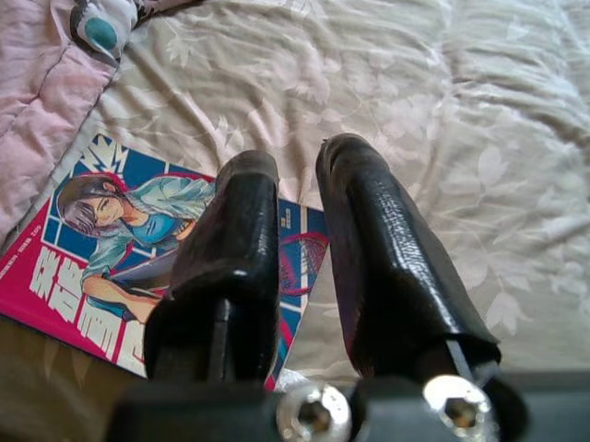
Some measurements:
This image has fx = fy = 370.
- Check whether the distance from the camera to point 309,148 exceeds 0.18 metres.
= yes
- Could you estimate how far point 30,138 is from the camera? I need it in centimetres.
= 28.8
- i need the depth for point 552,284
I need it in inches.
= 10.6
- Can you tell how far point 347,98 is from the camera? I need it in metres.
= 0.357
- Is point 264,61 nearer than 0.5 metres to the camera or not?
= yes
